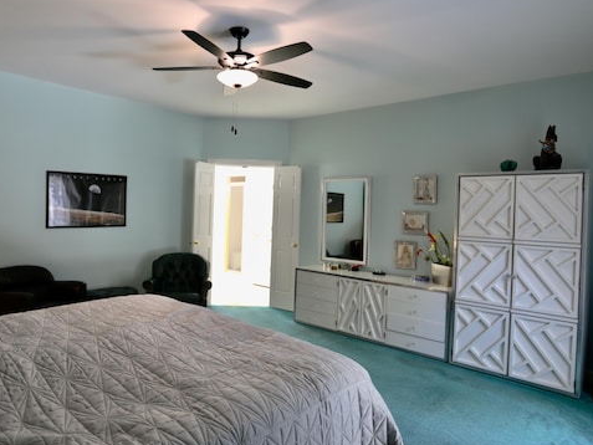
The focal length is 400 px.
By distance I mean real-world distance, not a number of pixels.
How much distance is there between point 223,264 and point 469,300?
5.84 meters

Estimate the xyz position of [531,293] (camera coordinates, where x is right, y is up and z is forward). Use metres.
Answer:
(2.02, -0.62, 3.56)

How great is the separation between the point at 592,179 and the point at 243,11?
129 inches

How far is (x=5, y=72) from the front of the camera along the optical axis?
379 centimetres

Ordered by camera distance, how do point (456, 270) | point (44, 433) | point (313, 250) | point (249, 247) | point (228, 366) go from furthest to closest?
point (249, 247) → point (313, 250) → point (456, 270) → point (228, 366) → point (44, 433)

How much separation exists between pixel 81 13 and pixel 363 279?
362 centimetres

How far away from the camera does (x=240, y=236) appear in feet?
28.1

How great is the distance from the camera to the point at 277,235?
576 centimetres

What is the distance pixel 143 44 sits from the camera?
10.1 feet

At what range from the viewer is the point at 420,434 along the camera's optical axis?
268cm

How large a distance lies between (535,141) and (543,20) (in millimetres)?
1532

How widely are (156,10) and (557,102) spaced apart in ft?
11.8

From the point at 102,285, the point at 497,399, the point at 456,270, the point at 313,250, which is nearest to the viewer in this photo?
the point at 497,399

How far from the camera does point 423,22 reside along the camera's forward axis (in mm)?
2728

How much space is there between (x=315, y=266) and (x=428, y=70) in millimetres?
2762

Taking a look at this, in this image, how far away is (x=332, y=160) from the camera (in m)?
5.35

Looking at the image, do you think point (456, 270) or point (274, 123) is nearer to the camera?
point (456, 270)

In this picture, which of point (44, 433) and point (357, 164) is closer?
point (44, 433)

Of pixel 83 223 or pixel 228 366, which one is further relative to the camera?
pixel 83 223

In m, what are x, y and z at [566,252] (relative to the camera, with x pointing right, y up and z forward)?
(2.22, -0.25, 3.42)

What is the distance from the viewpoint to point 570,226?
3.40 metres

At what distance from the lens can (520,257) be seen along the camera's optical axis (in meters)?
3.61

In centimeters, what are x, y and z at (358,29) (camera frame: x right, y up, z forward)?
(43, 136, 281)
